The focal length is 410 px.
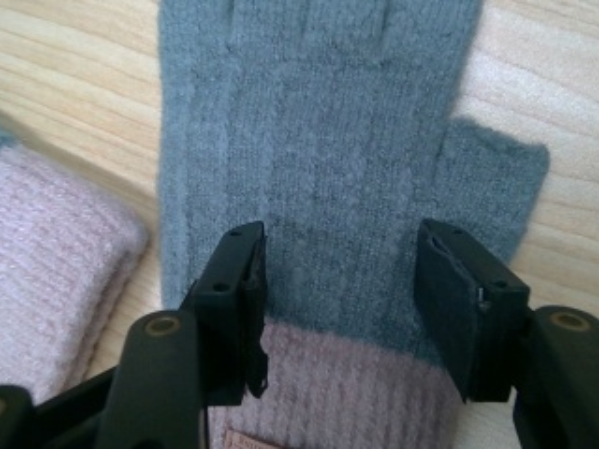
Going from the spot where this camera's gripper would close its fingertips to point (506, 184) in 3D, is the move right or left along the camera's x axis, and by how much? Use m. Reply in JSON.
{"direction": "right", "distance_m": 0.045}

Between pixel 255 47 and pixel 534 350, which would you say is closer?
pixel 534 350

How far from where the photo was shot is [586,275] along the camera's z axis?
0.107 m

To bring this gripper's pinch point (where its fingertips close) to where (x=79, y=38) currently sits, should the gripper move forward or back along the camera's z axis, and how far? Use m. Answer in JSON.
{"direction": "forward", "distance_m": 0.019}

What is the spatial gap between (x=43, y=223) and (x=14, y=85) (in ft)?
0.182

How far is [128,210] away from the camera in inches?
4.67

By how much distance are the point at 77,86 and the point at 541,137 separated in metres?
0.141

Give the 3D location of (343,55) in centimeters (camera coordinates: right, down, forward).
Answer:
(1.3, -4.9, 11.6)

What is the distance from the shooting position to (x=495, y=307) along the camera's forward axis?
67mm

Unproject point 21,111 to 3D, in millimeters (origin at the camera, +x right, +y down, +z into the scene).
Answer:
(-91, -37, 135)

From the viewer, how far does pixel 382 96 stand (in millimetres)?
114

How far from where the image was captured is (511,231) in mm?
110

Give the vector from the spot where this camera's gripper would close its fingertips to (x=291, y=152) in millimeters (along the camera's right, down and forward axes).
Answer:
(-14, -27, 3)

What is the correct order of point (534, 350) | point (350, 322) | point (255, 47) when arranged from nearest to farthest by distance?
point (534, 350), point (350, 322), point (255, 47)

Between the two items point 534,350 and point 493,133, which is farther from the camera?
point 493,133

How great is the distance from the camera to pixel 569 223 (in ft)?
0.354

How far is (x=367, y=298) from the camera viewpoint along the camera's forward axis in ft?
0.314

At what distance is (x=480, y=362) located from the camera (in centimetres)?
7.0

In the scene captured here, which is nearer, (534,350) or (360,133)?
(534,350)

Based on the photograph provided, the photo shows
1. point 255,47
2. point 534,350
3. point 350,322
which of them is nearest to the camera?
point 534,350

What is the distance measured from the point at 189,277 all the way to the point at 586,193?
108 mm

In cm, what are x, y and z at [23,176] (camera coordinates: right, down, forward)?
(-7.9, -1.4, 11.8)

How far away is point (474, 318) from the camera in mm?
69

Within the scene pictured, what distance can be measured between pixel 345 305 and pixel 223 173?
5.0 centimetres

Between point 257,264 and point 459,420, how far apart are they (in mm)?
76

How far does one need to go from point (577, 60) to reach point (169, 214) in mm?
123

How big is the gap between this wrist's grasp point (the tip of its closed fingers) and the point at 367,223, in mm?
18
